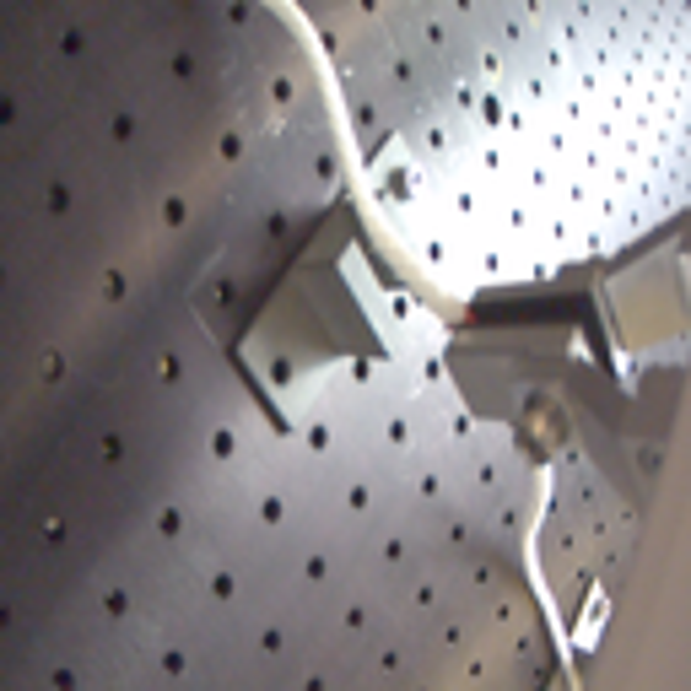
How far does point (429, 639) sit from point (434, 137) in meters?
0.156

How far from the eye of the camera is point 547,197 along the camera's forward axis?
265 mm

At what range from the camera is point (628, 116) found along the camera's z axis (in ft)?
1.047

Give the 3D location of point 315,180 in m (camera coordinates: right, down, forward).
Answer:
(-0.012, -0.043, 0.188)

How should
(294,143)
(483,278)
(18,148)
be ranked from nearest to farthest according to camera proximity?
(18,148), (294,143), (483,278)

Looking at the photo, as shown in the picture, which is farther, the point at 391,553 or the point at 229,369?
the point at 391,553

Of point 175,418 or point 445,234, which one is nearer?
point 175,418

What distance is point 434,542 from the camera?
22.3 centimetres

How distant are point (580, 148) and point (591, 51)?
0.169 feet

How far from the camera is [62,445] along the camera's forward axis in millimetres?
142

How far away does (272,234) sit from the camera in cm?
19.0

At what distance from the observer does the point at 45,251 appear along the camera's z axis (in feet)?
0.454

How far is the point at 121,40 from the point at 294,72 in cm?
5.9

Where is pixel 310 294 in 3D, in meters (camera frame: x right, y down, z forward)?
(-0.013, -0.013, 0.180)

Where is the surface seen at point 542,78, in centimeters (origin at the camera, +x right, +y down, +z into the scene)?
(9.7, -10.3, 26.3)

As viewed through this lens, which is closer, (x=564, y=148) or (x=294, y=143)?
(x=294, y=143)

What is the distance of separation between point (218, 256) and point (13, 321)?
0.063 m

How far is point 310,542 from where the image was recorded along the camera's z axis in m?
0.190

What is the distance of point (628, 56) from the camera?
322mm

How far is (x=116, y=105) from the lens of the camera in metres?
0.148

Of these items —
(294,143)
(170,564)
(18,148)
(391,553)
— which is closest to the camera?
(18,148)

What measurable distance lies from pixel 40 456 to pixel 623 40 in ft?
1.182

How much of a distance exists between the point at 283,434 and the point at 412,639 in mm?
90
